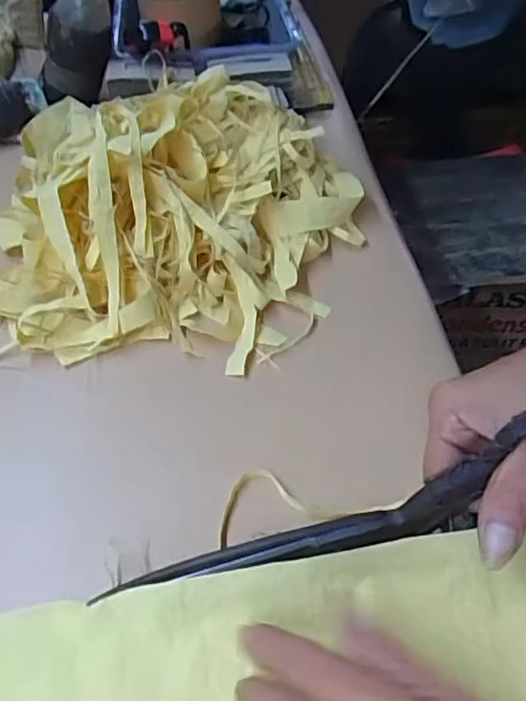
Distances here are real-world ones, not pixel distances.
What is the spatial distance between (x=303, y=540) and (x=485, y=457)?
0.09 meters

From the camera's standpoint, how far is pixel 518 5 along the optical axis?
0.91m

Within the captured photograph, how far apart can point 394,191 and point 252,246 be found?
15.53 inches

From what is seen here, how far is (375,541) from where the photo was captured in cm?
27.0

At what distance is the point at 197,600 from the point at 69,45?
442 millimetres

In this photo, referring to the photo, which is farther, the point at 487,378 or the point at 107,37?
the point at 107,37

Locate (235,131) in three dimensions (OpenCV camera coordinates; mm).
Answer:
(-21, -164, 443)

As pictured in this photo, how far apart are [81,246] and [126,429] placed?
0.12 meters

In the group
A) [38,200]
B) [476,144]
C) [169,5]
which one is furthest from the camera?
[476,144]

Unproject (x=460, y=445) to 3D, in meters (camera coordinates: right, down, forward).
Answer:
(0.090, 0.043, 0.277)

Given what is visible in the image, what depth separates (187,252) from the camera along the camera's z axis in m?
0.38

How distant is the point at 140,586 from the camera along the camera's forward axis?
0.27 m

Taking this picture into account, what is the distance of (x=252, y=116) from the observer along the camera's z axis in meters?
0.46

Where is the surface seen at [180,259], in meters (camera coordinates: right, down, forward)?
(-0.053, -0.058, 0.384)

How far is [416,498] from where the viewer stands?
0.27 m

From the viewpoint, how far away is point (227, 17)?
65.3 centimetres

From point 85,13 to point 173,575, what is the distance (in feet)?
1.43

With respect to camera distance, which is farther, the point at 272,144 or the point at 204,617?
the point at 272,144

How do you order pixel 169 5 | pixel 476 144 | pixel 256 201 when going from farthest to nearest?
pixel 476 144
pixel 169 5
pixel 256 201

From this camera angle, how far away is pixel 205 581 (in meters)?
0.27

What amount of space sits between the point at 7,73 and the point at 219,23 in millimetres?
232

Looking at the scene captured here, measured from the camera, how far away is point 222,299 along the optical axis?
40.0cm

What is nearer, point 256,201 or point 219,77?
point 256,201
